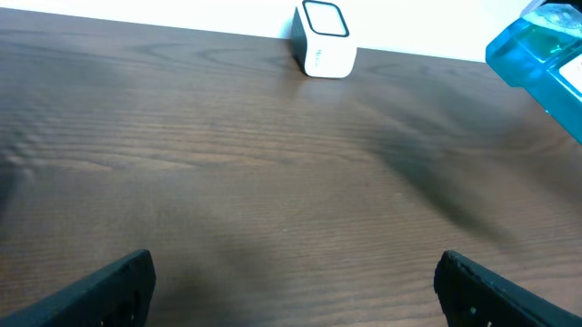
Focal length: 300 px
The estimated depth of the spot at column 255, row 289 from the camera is 22.2 centimetres.
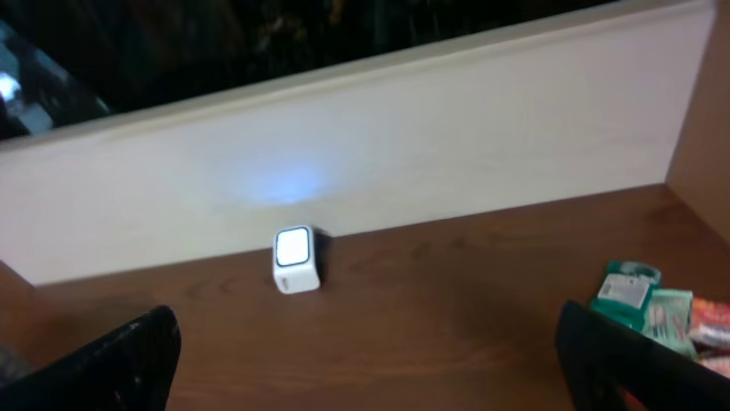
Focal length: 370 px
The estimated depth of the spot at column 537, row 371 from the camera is 56.5 centimetres.
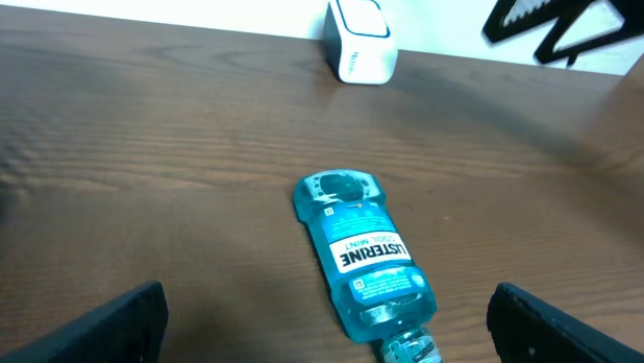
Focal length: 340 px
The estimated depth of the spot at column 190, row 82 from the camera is 41.0 centimetres.
